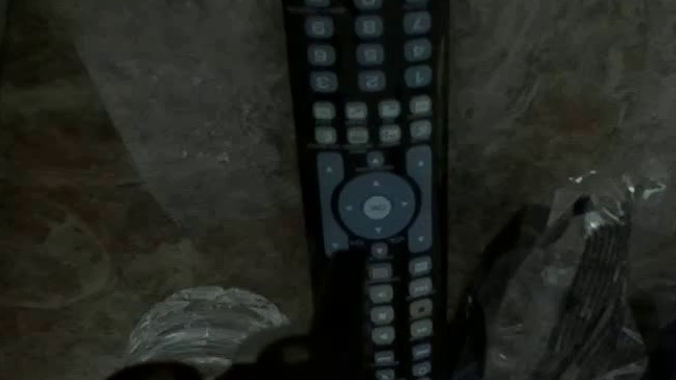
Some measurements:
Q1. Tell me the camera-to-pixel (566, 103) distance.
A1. Approx. 25.7 centimetres

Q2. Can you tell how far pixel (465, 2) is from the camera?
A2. Approx. 23.8 centimetres

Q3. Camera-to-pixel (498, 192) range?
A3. Approx. 27.5 centimetres

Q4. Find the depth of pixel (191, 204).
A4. Approx. 28.0 centimetres

